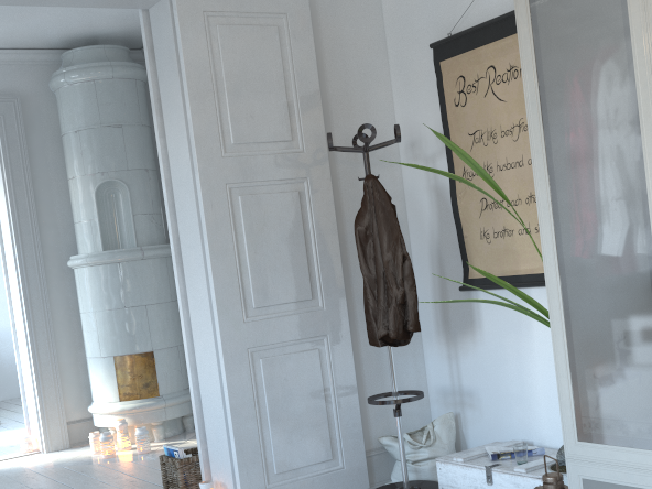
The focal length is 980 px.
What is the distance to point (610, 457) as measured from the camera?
2914mm

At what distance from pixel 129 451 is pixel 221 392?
244cm

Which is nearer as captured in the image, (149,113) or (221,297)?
(221,297)

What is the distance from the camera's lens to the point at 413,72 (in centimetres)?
471

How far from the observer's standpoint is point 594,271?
5462 millimetres

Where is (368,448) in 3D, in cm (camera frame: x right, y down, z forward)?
(20, 98, 462)

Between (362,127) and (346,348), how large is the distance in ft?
3.37

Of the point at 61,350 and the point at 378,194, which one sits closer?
the point at 378,194

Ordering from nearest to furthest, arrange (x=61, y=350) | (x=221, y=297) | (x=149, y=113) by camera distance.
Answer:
(x=221, y=297), (x=61, y=350), (x=149, y=113)

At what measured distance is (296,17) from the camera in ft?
14.7

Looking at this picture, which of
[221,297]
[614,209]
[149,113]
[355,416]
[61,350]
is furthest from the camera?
[149,113]

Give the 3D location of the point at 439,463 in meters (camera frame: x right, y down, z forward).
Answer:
(0.49, 0.94, 4.14)

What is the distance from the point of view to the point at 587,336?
544cm

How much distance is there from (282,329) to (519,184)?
1198mm

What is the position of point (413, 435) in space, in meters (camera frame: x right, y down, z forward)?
(0.42, 0.91, 4.61)

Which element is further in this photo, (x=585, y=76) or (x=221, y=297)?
(x=585, y=76)

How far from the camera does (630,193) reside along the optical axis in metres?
5.19

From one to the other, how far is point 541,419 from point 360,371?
0.89m

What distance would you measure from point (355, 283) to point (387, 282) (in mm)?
475

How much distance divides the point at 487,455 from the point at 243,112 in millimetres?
1807

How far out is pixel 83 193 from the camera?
6684mm

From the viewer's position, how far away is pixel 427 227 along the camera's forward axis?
4.72 meters

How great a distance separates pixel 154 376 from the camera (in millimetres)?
6607
